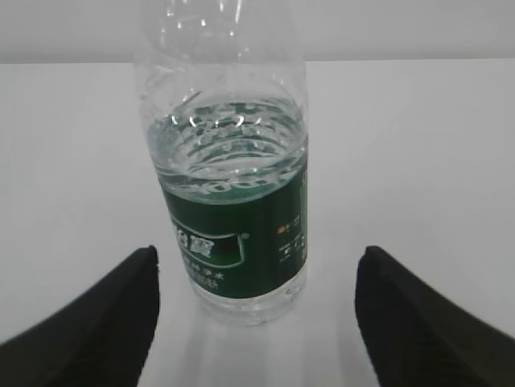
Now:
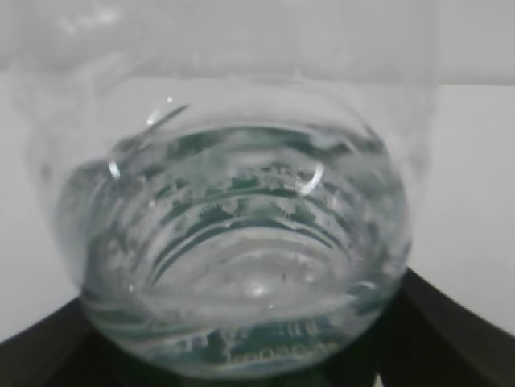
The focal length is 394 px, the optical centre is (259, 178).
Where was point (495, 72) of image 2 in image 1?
[447, 47]
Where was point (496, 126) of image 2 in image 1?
[437, 93]
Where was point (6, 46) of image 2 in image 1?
[37, 40]
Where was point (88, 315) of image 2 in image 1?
on the gripper
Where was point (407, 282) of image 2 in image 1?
on the gripper
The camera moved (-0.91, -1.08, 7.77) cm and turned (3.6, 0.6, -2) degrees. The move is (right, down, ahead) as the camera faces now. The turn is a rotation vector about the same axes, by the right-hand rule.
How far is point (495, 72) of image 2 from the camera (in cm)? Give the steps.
Same point in image 1: (447, 47)
Lens distortion: small
Without the rotation = (447, 47) rotated by (-3.6, -0.6, 2) degrees = (443, 81)
Shift in x = 443 - 495 = -52 px
Pixels from centre = 443 - 259 = 184 px
Depth = (focal length * move right - pixels from centre * move ahead) / shift = (394 * (-0.91) - 184 * 7.77) / (-52) = (-358.54 - 1429.68) / (-52) = -1788.22 / (-52) = 34.4 cm
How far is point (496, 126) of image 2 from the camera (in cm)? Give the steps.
Same point in image 1: (437, 93)
Lens distortion: small
Without the rotation = (437, 93) rotated by (-3.6, -0.6, 2) degrees = (433, 125)
Shift in x = 433 - 496 = -63 px
Pixels from centre = 433 - 259 = 174 px
Depth = (focal length * move right - pixels from centre * move ahead) / shift = (394 * (-0.91) - 174 * 7.77) / (-63) = (-358.54 - 1351.98) / (-63) = -1710.52 / (-63) = 27.2 cm
